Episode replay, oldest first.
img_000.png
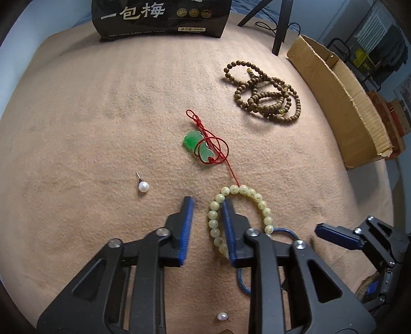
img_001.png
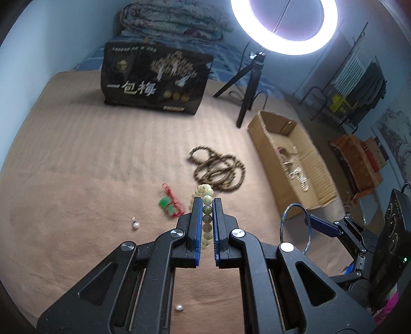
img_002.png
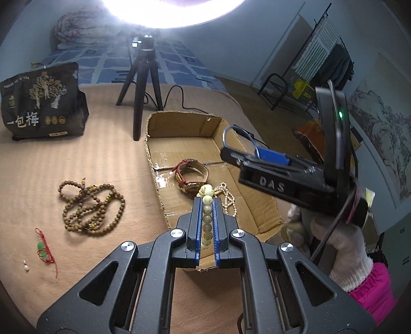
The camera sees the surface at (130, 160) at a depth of 10.3 in.
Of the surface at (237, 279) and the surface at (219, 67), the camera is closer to the surface at (237, 279).
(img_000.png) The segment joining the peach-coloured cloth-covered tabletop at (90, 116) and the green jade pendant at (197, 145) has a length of 4.7 in.
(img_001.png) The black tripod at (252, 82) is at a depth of 13.6 in.
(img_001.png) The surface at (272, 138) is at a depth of 16.3 in.
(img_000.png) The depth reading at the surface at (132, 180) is 4.7 in.
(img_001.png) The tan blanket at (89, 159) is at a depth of 8.7 in.
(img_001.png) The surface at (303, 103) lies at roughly 71.3 in from the camera.
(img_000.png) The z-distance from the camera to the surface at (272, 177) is 5.5 in.
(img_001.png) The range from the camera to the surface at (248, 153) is 13.9 in.
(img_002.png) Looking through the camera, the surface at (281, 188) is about 4.4 in away.
